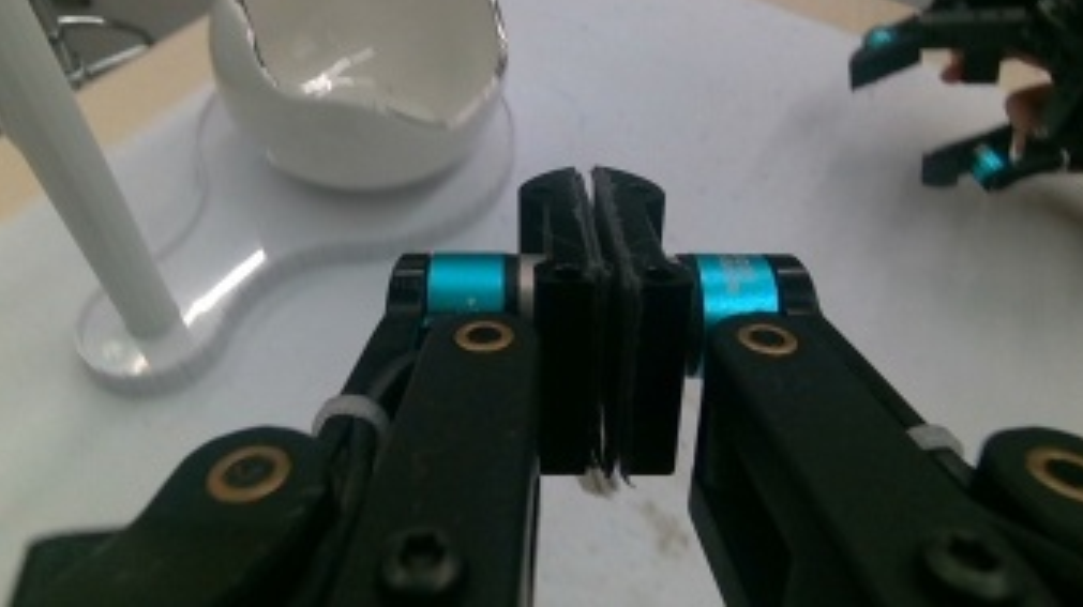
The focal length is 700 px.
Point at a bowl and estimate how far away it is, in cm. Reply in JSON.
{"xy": [361, 52], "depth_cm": 36.2}
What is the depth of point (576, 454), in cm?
8.9
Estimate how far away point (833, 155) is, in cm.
42.2
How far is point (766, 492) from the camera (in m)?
0.062
